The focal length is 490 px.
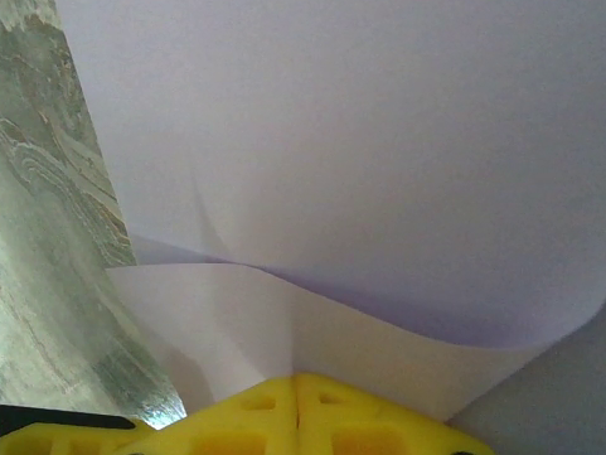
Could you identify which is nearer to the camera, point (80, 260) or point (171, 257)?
point (171, 257)

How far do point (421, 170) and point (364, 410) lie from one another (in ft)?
0.126

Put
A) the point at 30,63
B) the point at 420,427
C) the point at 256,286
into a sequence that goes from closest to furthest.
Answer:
1. the point at 420,427
2. the point at 256,286
3. the point at 30,63

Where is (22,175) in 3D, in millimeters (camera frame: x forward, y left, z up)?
(149, 87, 16)

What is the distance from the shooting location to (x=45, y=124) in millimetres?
125

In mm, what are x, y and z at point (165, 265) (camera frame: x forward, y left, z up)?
(111, 31, -9)

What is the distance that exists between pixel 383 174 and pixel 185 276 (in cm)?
5.8

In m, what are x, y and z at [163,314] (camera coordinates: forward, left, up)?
(0.121, 0.034, -0.021)

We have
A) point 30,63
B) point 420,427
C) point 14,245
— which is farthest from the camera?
point 14,245

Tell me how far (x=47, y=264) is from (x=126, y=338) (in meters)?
0.045

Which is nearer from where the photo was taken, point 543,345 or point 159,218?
point 543,345

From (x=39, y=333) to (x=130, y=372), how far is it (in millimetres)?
75

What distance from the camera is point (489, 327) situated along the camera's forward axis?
6.4cm

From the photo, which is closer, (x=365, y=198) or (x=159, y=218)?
(x=365, y=198)

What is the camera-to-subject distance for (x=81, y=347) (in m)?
0.172

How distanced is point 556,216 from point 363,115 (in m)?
0.026

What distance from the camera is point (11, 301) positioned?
21.0 centimetres

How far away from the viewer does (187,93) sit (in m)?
0.085

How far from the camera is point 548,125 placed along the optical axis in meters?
0.050

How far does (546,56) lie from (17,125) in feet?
0.459

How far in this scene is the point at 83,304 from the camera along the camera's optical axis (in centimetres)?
15.5

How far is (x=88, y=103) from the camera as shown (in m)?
0.108

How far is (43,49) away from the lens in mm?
112
